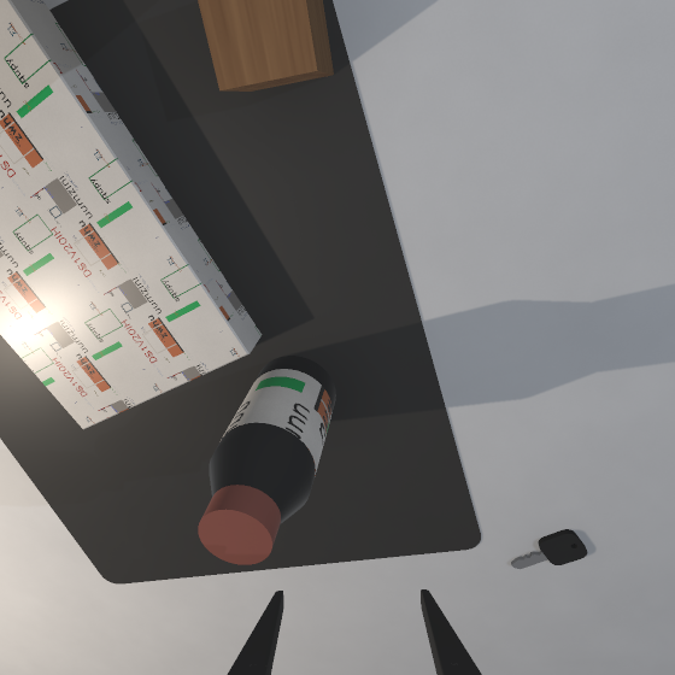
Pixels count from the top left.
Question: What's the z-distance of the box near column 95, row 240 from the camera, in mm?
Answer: Close to 230 millimetres.

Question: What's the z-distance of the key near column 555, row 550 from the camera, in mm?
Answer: Close to 301 millimetres.

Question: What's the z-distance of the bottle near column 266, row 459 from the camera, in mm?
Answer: Close to 200 millimetres.

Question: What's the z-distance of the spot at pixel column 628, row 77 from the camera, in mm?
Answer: Close to 190 millimetres.

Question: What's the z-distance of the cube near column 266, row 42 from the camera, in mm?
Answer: Close to 170 millimetres.

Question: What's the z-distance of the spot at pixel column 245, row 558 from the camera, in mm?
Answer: Close to 192 millimetres.

